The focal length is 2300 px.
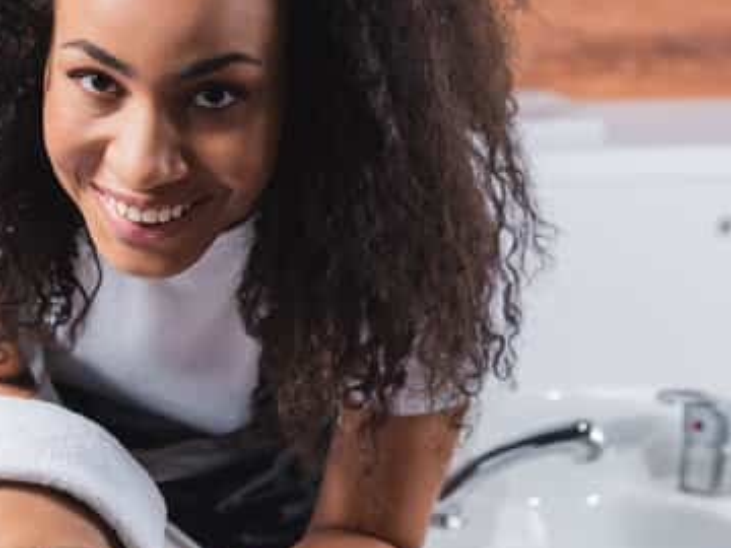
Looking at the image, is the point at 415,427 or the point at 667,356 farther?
the point at 667,356

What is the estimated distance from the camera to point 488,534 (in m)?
1.73

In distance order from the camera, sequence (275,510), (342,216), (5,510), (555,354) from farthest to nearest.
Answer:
(555,354)
(275,510)
(342,216)
(5,510)

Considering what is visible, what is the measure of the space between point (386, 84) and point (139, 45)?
0.49ft

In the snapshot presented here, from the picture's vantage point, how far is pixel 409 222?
1297mm

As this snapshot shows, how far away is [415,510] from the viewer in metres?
1.44

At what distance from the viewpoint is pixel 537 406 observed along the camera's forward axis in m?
1.78

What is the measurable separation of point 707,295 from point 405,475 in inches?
53.5

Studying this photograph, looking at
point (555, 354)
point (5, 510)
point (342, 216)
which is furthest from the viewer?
point (555, 354)

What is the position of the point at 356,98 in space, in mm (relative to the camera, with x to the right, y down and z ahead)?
(-5, -95, 1251)

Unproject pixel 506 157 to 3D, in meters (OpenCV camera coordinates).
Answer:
(0.08, -0.07, 1.40)

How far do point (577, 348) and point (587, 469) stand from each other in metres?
0.90

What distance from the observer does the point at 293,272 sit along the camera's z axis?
1337 mm

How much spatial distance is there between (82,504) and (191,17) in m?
0.25

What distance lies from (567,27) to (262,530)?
1.48 metres

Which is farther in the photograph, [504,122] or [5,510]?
[504,122]

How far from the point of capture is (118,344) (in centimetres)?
147

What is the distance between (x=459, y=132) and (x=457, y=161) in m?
0.02

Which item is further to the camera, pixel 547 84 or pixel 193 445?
pixel 547 84

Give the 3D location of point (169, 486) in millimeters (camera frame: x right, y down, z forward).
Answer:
(-130, 141, 1520)

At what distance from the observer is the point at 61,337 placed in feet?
4.88

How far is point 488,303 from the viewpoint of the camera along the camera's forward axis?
1396mm

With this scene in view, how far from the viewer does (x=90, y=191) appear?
1.24 metres
